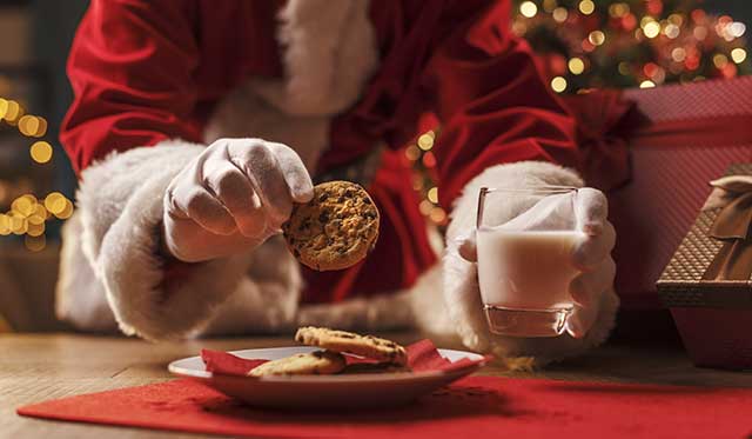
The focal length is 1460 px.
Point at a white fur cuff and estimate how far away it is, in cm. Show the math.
Position in the image: (136, 246)
Opposite edges: (113, 154), (179, 336)
Apparent size = √((179 − 113)² + (336 − 154)²) = 194 px
Physical size ≈ 15.9 cm
Distance = focal length × physical size ÷ apparent size = 1460 × 15.9 ÷ 194 = 119.7 cm
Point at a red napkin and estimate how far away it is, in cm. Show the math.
Position in the image: (415, 360)
Opposite edges: (203, 363), (481, 360)
Apparent size = √((481 − 203)² + (363 − 360)²) = 278 px
Physical size ≈ 18.6 cm
Distance = focal length × physical size ÷ apparent size = 1460 × 18.6 ÷ 278 = 97.7 cm
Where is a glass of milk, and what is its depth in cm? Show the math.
Position in the image: (526, 259)
Opposite edges: (525, 336), (528, 190)
Apparent size = √((528 − 525)² + (336 − 190)²) = 146 px
Physical size ≈ 10.3 cm
Distance = focal length × physical size ÷ apparent size = 1460 × 10.3 ÷ 146 = 103.0 cm
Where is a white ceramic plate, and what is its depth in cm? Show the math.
Position in the image: (323, 384)
Opposite edges: (168, 367), (483, 365)
Apparent size = √((483 − 168)² + (367 − 365)²) = 315 px
Physical size ≈ 18.9 cm
Distance = focal length × physical size ÷ apparent size = 1460 × 18.9 ÷ 315 = 87.6 cm
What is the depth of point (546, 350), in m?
1.169
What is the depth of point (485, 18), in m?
1.428
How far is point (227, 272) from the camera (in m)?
1.234
